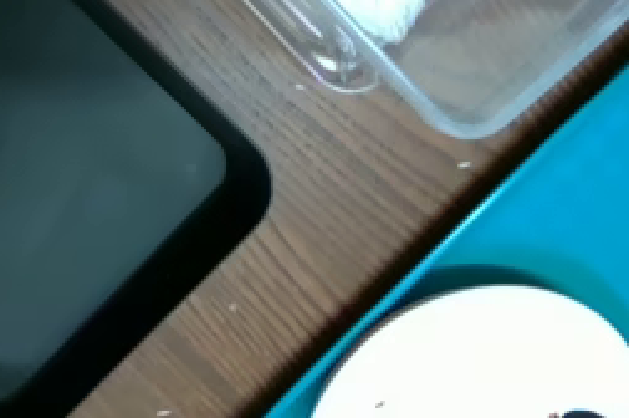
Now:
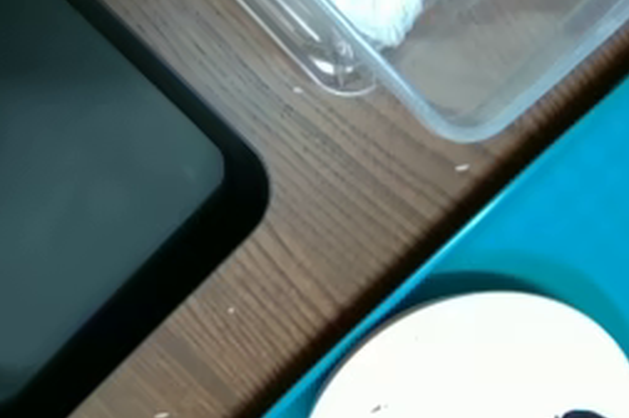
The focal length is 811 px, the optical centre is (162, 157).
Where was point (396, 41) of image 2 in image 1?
[398, 37]
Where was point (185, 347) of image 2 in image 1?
[186, 343]
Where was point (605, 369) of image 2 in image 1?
[608, 361]
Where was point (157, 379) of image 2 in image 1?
[159, 376]
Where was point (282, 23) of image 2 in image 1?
[284, 20]
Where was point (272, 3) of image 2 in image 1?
[274, 0]
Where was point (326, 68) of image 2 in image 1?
[329, 65]
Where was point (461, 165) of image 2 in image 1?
[462, 162]
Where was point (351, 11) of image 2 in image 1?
[354, 7]
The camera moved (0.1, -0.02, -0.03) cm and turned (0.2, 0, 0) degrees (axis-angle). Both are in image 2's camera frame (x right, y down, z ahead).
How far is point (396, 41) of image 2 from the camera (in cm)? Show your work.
In image 1: (398, 37)
Lens distortion: small
With the camera's turn undone = (398, 37) rotated by (-0.2, 0, 0) degrees = (398, 40)
Parallax in x = 398 − 396 = 2 px, too small to triangulate
Depth by eye ≈ 37.0 cm
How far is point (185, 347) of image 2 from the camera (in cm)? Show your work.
In image 1: (186, 343)
Lens distortion: small
With the camera's turn undone = (186, 343) rotated by (-0.2, 0, 0) degrees = (186, 346)
Parallax in x = 186 − 185 = 1 px, too small to triangulate
Depth by eye ≈ 39.1 cm
